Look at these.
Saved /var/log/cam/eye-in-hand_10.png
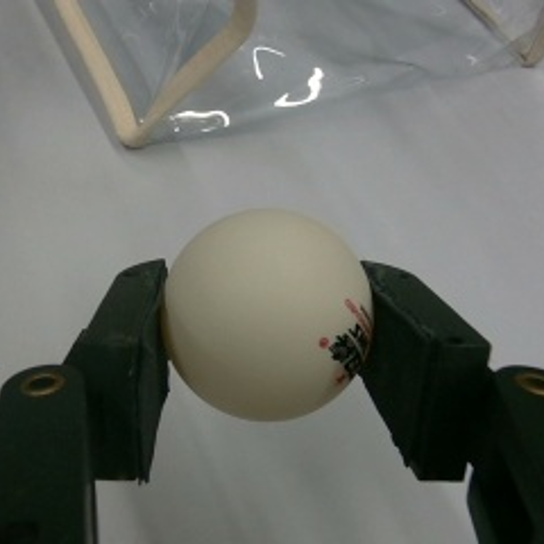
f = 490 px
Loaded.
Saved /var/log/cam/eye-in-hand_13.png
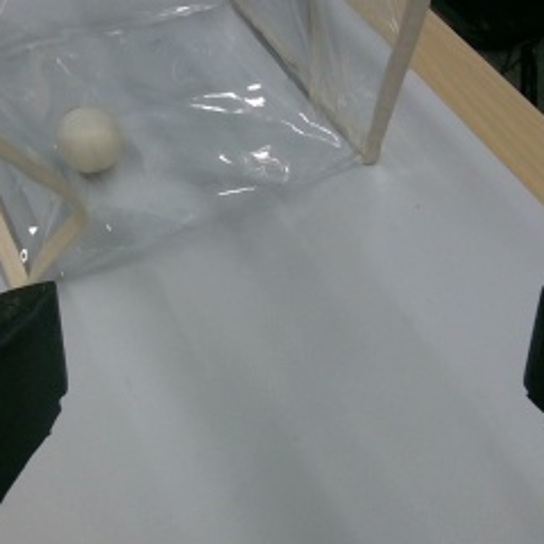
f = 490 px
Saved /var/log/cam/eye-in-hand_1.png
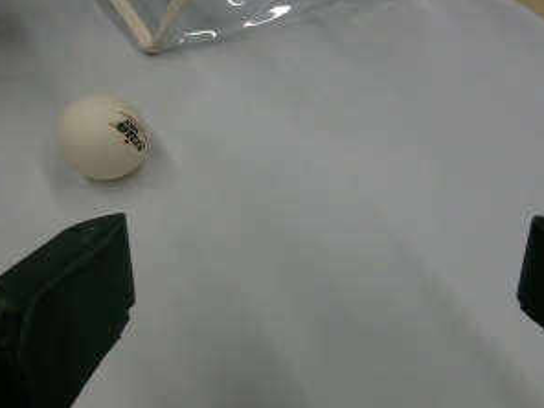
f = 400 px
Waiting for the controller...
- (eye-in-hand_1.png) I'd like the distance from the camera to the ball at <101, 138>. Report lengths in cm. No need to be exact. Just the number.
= 17
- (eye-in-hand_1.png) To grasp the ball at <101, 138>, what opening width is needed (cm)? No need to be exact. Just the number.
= 3
